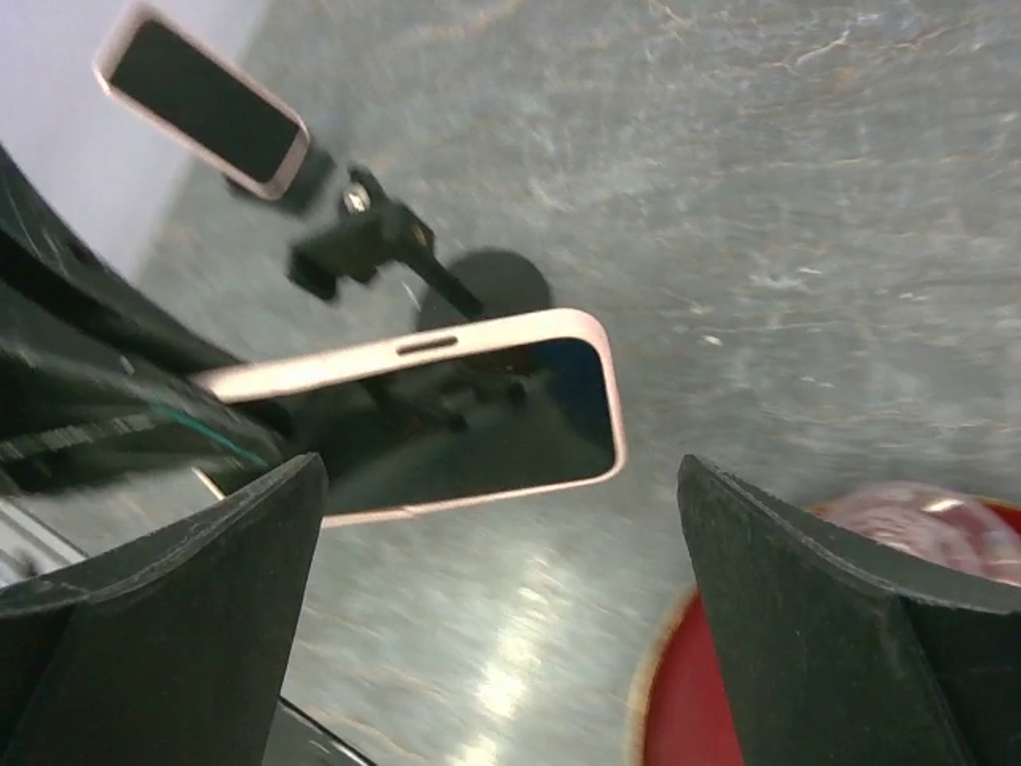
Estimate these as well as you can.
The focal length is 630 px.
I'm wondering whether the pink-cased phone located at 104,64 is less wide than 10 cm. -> yep
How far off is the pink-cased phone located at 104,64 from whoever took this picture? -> ~45.3 cm
